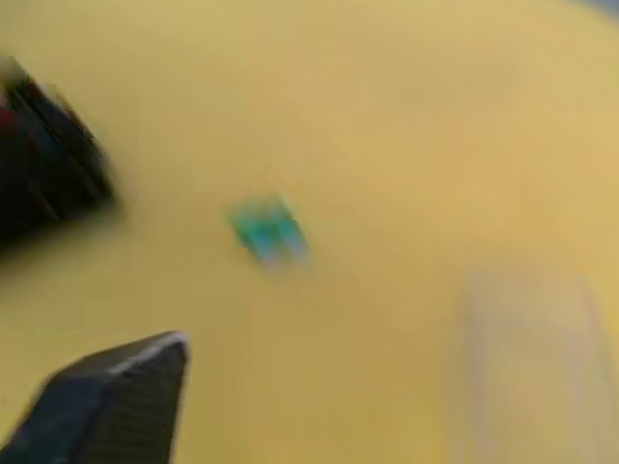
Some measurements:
how far is it the green fuse at (266, 229) to the spot at (65, 137)
Roughly is fine. Reply in plain English. Looks like 0.06 metres.
Distance from camera: which is greater, the green fuse at (266, 229) or the spot at (84, 435)? Reply in plain English. It's the green fuse at (266, 229).
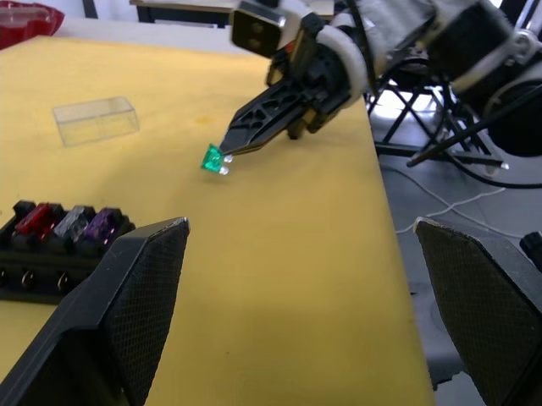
how far is it the green fuse at (212, 159) to the spot at (273, 369)
Roughly is fine. Reply in plain English. Looks like 0.14 metres.
Distance from camera: which is greater, the green fuse at (212, 159) or the spot at (273, 369)? Reply in plain English. It's the green fuse at (212, 159).
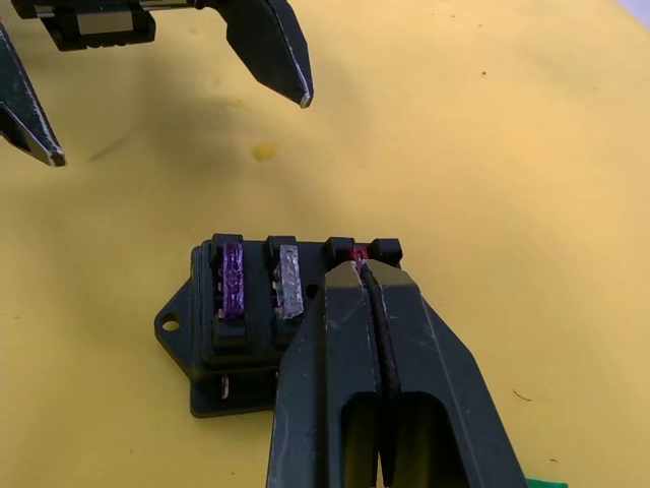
how far is it the purple fuse at (234, 279) to the spot at (415, 339)
Roughly is fine. Reply in plain English. Looks like 0.06 metres.
Distance from camera: which is greater, the purple fuse at (234, 279) or the spot at (391, 473)? Reply in plain English. It's the purple fuse at (234, 279).
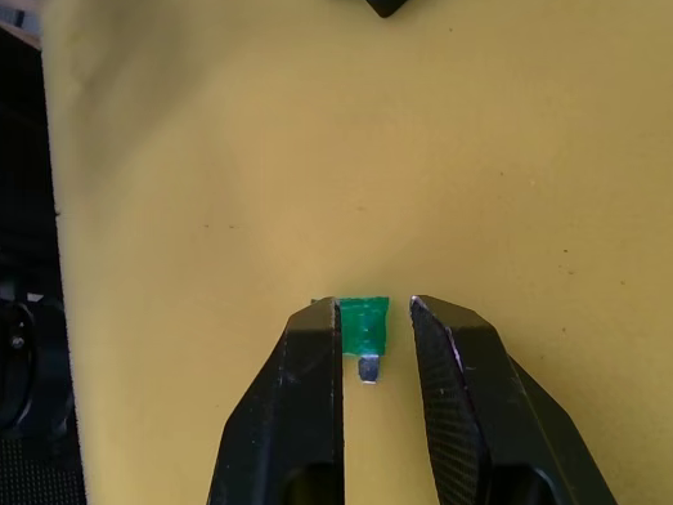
how far is it the green fuse at (367, 325) to the spot at (590, 316)
Roughly is fine. Reply in plain English. Looks like 0.04 metres.
Distance from camera: which is greater, the spot at (178, 241) or the green fuse at (367, 325)? Reply in plain English. It's the spot at (178, 241).
